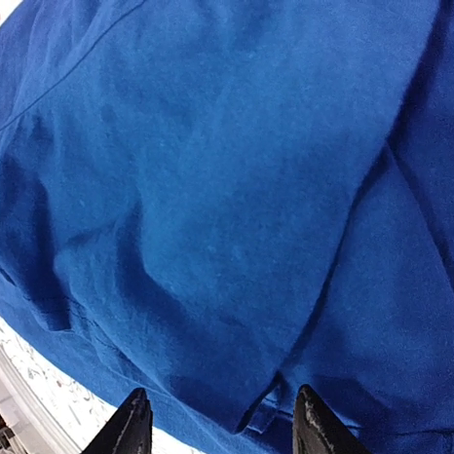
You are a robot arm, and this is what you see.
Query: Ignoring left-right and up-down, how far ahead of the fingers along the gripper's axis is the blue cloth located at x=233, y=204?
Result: roughly 0.021 m
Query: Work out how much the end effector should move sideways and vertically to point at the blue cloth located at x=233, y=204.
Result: 0.003 m right, 0.056 m up
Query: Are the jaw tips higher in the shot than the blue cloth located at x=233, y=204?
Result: no
